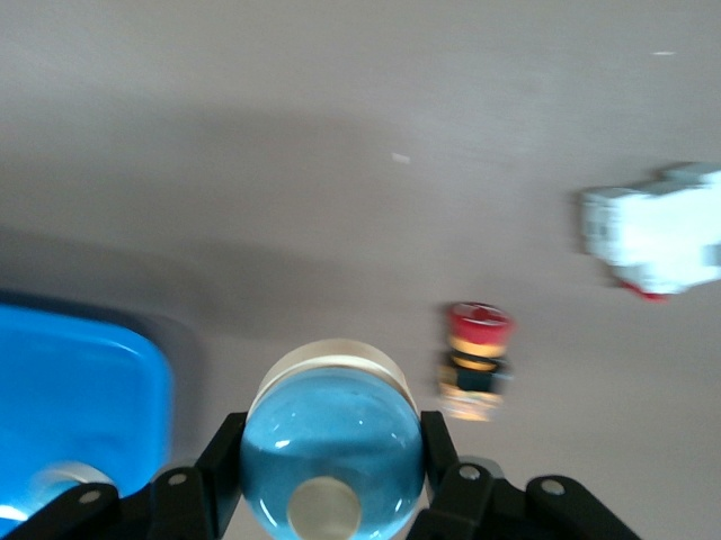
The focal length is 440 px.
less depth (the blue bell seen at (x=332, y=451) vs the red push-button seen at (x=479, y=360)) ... blue bell
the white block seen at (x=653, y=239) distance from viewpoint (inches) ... 10.1
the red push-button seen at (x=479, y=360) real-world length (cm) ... 8.2
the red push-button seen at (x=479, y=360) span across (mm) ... 45
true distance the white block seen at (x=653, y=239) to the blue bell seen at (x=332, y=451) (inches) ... 9.4
